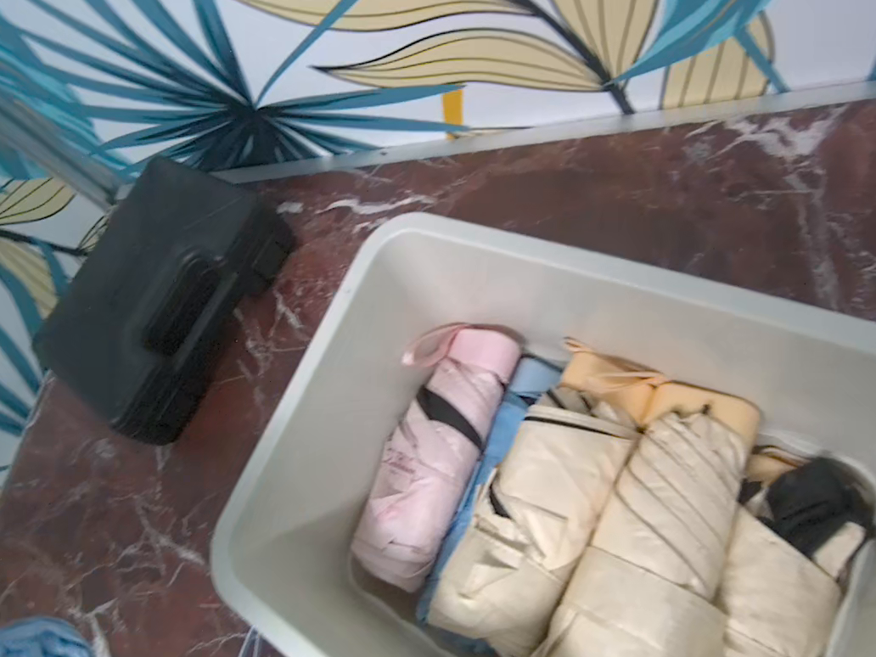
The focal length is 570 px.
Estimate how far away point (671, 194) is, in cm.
42.2
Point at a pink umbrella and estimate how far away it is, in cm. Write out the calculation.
Location: (433, 462)
Endpoints: (378, 577), (477, 327)
Size in the image = sqrt((477 - 378)^2 + (577 - 327)^2) = 269 px
Physical size ≈ 15.6 cm
Depth = focal length * physical size / size in the image = 570 * 15.6 / 269 = 33.1 cm
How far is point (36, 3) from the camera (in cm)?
51.6
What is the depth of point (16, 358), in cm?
70.0
